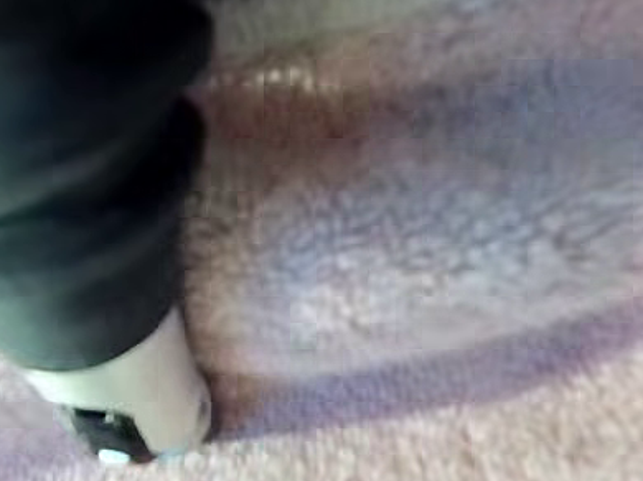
how much farther is point column 373, row 152 compared to point column 188, row 46
A rough figure will do.
4 cm
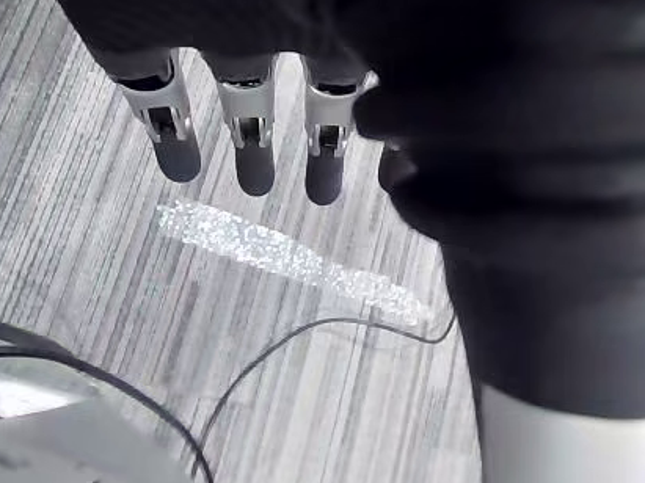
how much farther is point column 440, row 402 compared to point column 251, row 292
A rough figure will do.
15 cm
